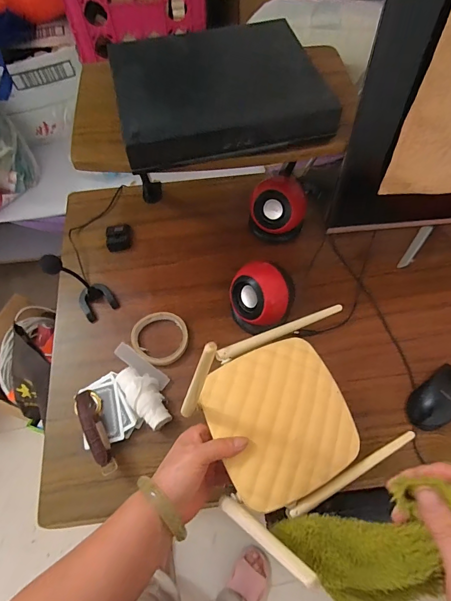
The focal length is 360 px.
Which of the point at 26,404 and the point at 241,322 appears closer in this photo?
the point at 241,322

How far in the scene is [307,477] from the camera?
407 mm

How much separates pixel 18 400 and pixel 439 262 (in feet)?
3.209

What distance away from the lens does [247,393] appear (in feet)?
1.379

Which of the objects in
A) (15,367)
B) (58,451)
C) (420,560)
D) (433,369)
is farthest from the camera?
(15,367)

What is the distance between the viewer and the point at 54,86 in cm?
95.0

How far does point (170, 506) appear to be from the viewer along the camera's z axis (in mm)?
356

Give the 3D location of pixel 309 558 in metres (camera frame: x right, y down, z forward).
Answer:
(0.083, 0.254, 0.354)

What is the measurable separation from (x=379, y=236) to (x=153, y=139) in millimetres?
445

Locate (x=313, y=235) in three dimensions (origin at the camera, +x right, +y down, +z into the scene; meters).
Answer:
(0.168, -0.125, 0.688)

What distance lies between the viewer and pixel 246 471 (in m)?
0.398

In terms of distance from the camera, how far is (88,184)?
3.009 ft

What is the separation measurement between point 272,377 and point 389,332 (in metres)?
0.280

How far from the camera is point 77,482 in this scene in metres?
0.496

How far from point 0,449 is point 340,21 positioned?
155.8 centimetres

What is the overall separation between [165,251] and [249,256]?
6.19 inches

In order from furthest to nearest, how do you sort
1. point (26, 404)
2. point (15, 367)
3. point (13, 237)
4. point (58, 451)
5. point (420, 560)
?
point (13, 237)
point (26, 404)
point (15, 367)
point (58, 451)
point (420, 560)

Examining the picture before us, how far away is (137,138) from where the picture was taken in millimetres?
403

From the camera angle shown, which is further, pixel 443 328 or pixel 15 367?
pixel 15 367

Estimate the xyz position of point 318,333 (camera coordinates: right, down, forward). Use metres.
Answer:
(0.154, 0.054, 0.593)

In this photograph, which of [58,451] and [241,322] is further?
[241,322]

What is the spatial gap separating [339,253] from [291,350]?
294 mm

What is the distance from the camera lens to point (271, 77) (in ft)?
1.517
